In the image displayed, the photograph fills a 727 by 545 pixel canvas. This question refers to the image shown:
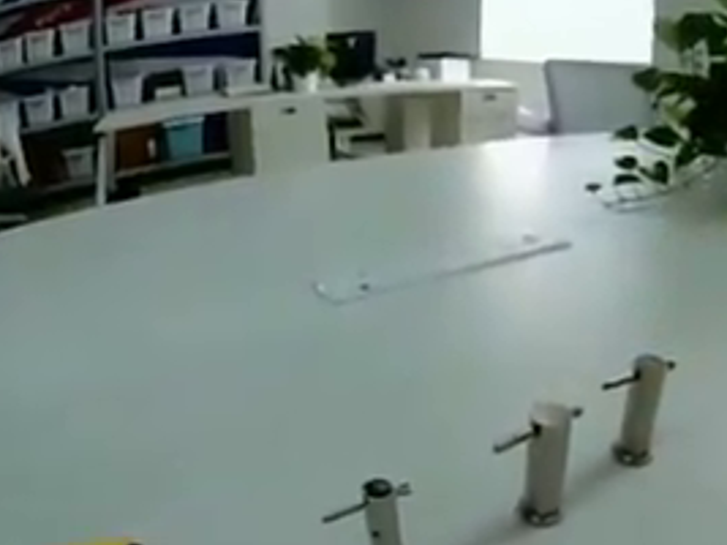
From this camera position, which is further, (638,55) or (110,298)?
(638,55)

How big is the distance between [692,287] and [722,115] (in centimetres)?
38.6

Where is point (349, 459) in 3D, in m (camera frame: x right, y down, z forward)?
(-0.010, 0.109, 0.327)

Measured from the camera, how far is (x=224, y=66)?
4.904 metres

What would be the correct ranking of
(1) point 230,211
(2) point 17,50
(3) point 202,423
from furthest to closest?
1. (2) point 17,50
2. (1) point 230,211
3. (3) point 202,423

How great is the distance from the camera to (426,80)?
11.903 ft

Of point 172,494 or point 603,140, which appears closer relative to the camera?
point 172,494

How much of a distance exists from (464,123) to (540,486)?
10.358 feet

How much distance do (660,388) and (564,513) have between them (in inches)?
3.45

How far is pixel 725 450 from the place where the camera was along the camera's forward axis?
0.950ft

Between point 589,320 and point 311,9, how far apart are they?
213.69 inches

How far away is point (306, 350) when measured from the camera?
45.2 cm

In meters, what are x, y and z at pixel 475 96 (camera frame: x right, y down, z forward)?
(0.629, -1.032, 3.209)

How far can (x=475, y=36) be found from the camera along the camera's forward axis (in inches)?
176.60

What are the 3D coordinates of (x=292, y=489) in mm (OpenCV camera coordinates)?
(-42, 120, 306)

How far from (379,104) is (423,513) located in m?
4.395

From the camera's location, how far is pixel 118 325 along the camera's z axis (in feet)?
1.687

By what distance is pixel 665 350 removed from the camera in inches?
16.06

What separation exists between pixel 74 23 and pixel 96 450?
5280 mm

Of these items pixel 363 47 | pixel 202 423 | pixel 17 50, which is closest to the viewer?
pixel 202 423

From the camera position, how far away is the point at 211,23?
15.551 ft

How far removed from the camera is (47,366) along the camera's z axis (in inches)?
17.68

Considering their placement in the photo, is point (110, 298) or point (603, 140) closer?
point (110, 298)
